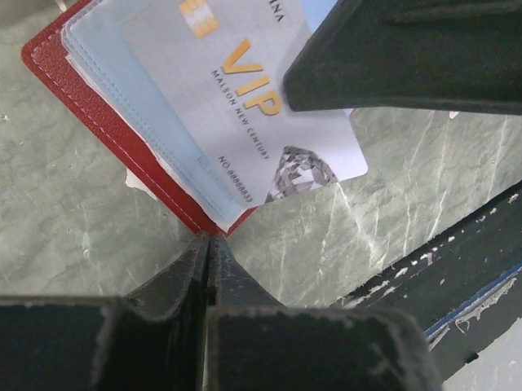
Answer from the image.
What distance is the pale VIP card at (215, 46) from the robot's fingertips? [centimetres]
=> 8 centimetres
